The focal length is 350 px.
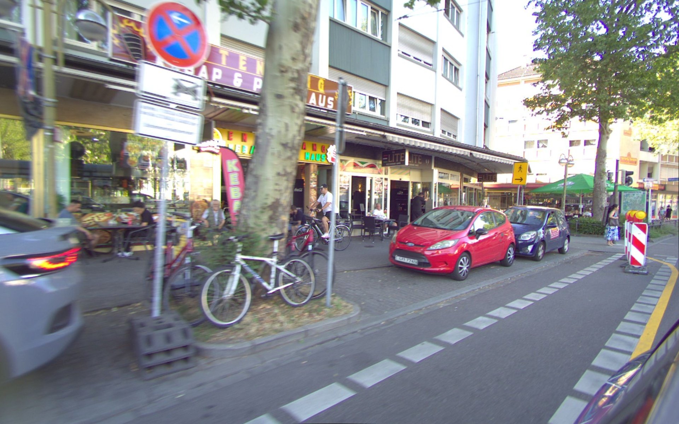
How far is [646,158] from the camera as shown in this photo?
37548mm

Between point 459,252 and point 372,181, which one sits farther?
point 372,181

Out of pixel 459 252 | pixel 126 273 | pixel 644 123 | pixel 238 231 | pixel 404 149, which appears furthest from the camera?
pixel 644 123

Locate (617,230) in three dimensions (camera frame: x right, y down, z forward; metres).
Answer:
(10.96, 0.83, 13.60)

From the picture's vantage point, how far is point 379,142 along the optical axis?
532 inches

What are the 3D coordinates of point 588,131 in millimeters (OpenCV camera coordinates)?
(25392, -7322, 35123)

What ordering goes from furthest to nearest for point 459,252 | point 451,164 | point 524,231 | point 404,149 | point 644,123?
point 644,123 > point 451,164 > point 404,149 > point 524,231 > point 459,252

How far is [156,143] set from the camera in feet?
28.7

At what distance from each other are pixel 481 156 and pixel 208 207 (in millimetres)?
16078

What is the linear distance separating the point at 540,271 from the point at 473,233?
2.25 metres

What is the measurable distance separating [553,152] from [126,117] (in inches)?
1569

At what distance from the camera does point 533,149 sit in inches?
1481

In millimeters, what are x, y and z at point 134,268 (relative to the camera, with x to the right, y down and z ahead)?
(-3770, 1100, 6608)

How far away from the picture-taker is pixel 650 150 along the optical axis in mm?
36876

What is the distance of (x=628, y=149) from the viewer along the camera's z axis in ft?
113

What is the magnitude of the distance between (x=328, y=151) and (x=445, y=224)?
4.86 meters

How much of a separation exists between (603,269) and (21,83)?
11672mm

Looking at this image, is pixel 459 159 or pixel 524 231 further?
pixel 459 159

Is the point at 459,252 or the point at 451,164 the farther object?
the point at 451,164

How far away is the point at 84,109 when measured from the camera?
7.58 m

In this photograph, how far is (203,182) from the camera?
945cm

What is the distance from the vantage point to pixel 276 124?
4285 millimetres

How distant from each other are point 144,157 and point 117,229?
72.3 inches
